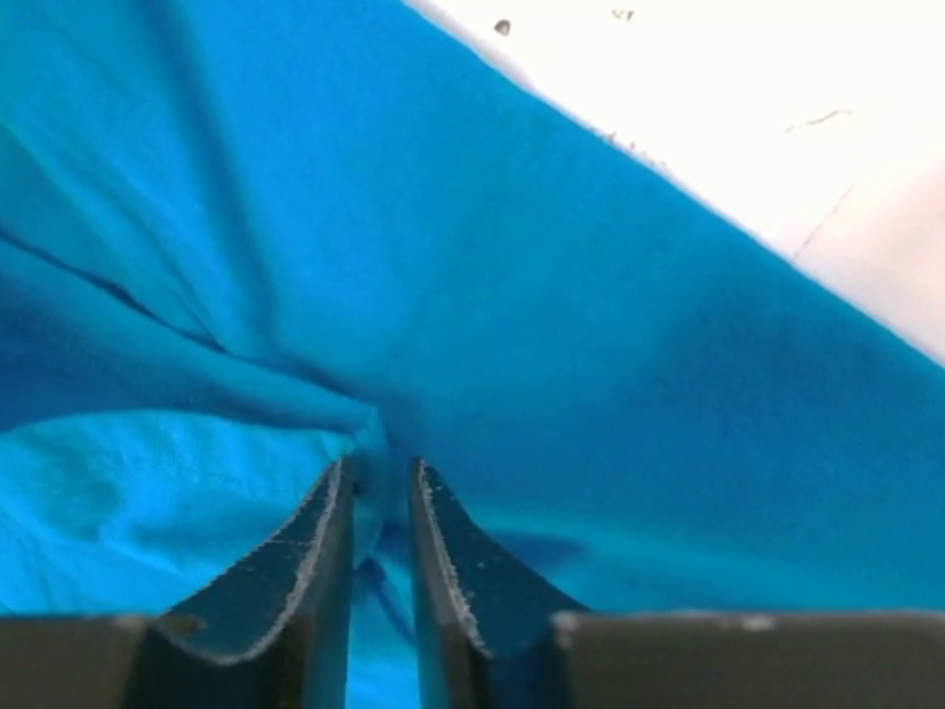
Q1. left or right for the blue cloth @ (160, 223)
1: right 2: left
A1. 2

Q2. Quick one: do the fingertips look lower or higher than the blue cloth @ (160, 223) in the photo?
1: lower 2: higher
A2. 1

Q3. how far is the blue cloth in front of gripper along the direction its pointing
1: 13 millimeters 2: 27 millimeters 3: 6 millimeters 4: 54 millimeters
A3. 4

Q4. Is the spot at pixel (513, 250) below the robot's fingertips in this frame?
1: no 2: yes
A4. 1

